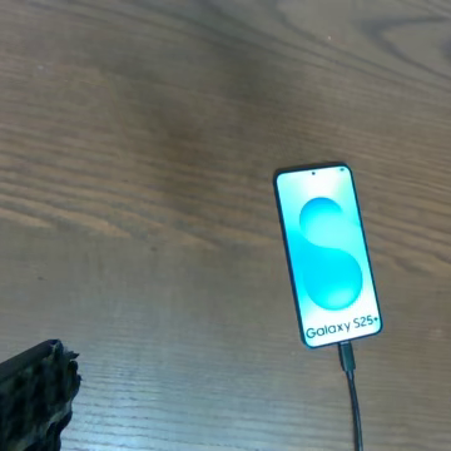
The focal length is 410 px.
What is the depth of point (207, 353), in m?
0.34
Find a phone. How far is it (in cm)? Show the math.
Pixel: (338, 315)
Opposite edges: (312, 165), (343, 341)
Size in the image = sqrt((343 - 312)^2 + (341 - 165)^2) = 179 px
True size ≈ 15.8 cm
Depth = focal length * true size / size in the image = 410 * 15.8 / 179 = 36.2 cm
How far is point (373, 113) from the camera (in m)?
0.41
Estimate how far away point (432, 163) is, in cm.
41.4
